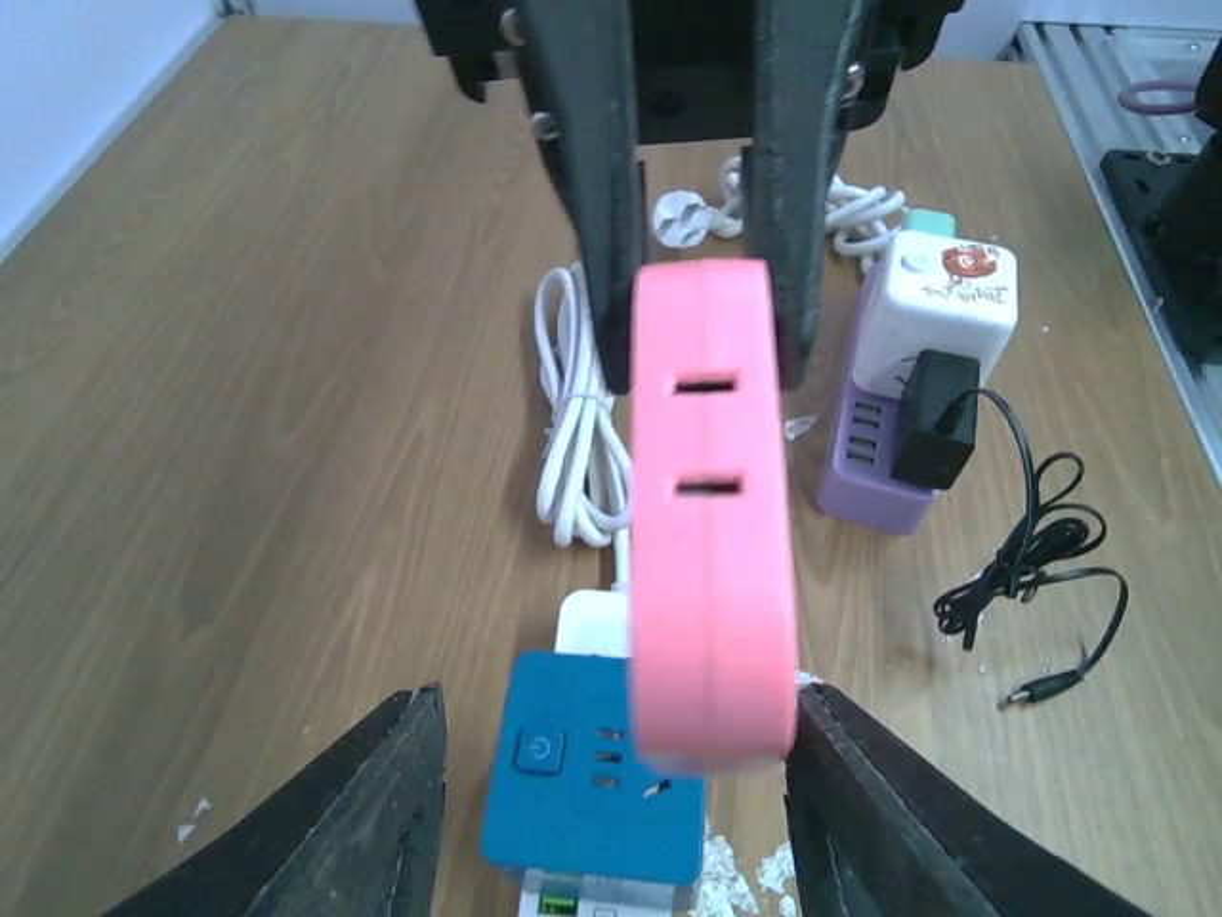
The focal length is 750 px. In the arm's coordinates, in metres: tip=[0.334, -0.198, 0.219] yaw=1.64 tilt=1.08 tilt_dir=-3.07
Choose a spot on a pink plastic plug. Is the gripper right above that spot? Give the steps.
Pink plastic plug: at (715, 610)
Going straight down, the gripper lands at: (614, 735)
Gap right in the image ~ 0.010 m
Gap up in the image ~ 0.003 m
Image right, in the arm's axes = (cos(yaw), sin(yaw)) = (cos(1.64), sin(1.64)) = (-0.069, 0.998)
Image up, in the arm's axes = (-sin(yaw), cos(yaw)) = (-0.998, -0.069)
Move = gap right * image right + gap up * image up = 0.010 * (-0.069, 0.998) + 0.003 * (-0.998, -0.069) = (-0.004, 0.010) m
Goal = tip + move = (0.334, -0.198) + (-0.004, 0.010) = (0.330, -0.188) m
Length of the move = sqrt((-0.004)**2 + 0.010**2) = 0.011 m
Lined up (within 0.02 m)? 0.011 < 0.02, so yes
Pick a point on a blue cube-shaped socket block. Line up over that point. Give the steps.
Blue cube-shaped socket block: at (579, 807)
Going straight down, the gripper lands at: (614, 735)
Gap right in the image ~ -0.010 m
Gap up in the image ~ 0.017 m (as if seen from straight overhead; perspective puts the point's pixel below the landing spot)
Image right, in the arm's axes = (cos(yaw), sin(yaw)) = (cos(1.64), sin(1.64)) = (-0.069, 0.998)
Image up, in the arm's axes = (-sin(yaw), cos(yaw)) = (-0.998, -0.069)
Move = gap right * image right + gap up * image up = -0.010 * (-0.069, 0.998) + 0.017 * (-0.998, -0.069) = (-0.016, -0.011) m
Goal = tip + move = (0.334, -0.198) + (-0.016, -0.011) = (0.318, -0.209) m
Length of the move = sqrt((-0.016)**2 + (-0.011)**2) = 0.019 m
Already lined up (within 0.02 m)? 0.019 < 0.02, so yes
